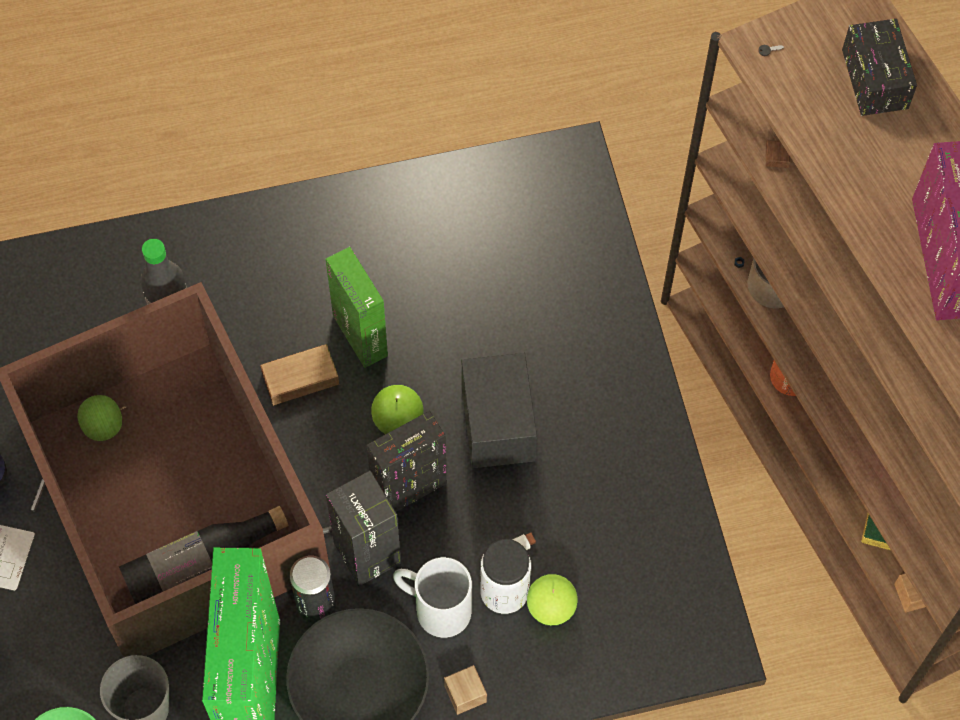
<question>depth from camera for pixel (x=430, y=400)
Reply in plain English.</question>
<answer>Estimated at 3.00 m.</answer>
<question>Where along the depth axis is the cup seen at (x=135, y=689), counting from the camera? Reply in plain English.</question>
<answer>About 2.82 m from the camera.</answer>
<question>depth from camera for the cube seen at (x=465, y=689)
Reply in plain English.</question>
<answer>The depth is 2.78 m.</answer>
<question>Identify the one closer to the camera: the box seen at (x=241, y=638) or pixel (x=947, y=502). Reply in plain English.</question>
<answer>The box seen at (x=241, y=638) is in front.</answer>
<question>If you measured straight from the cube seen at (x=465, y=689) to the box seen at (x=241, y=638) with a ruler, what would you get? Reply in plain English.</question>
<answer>approx 0.37 m</answer>
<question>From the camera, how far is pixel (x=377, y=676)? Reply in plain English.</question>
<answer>Depth: 2.83 m.</answer>
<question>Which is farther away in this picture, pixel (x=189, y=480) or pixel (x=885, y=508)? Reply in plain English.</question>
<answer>Looks like pixel (x=885, y=508).</answer>
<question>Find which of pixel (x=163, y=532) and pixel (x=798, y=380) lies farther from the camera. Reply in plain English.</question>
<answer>It would be pixel (x=798, y=380).</answer>
